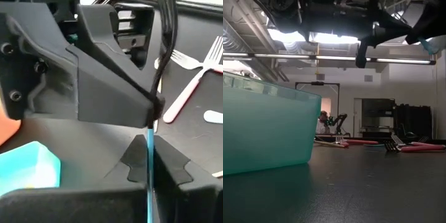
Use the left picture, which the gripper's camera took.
- Taking point (106, 83) as the closer one, how much farther is point (207, 88)? Measure in cm.
- 25.4 centimeters.
- depth of point (109, 101) relative to point (173, 192), how much more
Measure in cm.
- 2.3 centimeters.
- distance from camera to point (57, 138)? Measure in cm.
- 45.5 centimeters.
- If I'm looking through this camera, how far away is point (114, 23)? Measure in cm.
- 13.4 centimeters.
- What's the camera depth reading for point (186, 29)? Measure in cm.
- 44.6 centimeters.
- I want to know how far point (173, 192) is from point (114, 23). Measure in cm.
- 11.0 centimeters.
